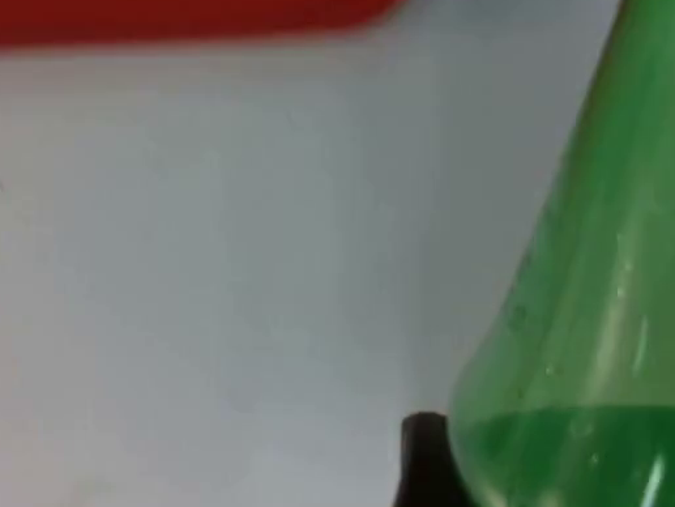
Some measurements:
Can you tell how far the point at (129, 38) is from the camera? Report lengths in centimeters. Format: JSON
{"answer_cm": 28.2}

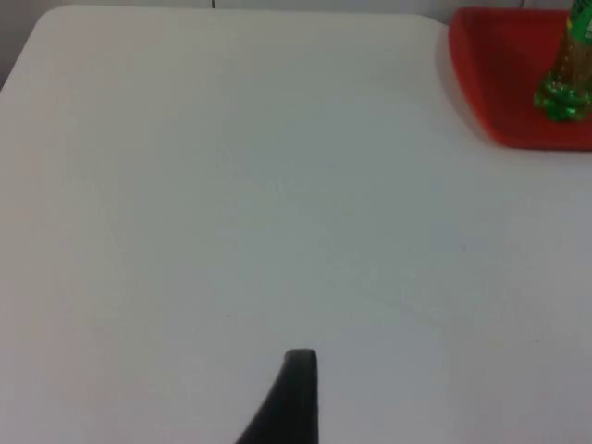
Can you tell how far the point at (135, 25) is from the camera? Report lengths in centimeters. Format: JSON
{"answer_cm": 71.7}

